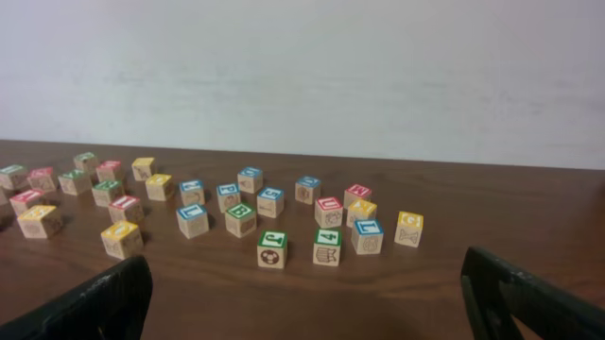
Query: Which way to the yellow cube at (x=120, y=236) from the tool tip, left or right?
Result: left
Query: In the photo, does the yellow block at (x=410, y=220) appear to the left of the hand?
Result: nope
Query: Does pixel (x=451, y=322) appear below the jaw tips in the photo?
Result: yep
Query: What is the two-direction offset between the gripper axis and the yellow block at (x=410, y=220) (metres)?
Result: 0.140 metres to the right; 0.151 metres down
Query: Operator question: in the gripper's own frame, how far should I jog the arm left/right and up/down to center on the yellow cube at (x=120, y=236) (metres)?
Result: 0.207 metres to the left; 0.146 metres down
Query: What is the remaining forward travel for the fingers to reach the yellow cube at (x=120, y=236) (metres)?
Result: 0.213 metres
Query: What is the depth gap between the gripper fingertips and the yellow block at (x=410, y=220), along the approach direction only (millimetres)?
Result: 256 millimetres
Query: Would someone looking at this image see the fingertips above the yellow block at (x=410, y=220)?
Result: nope
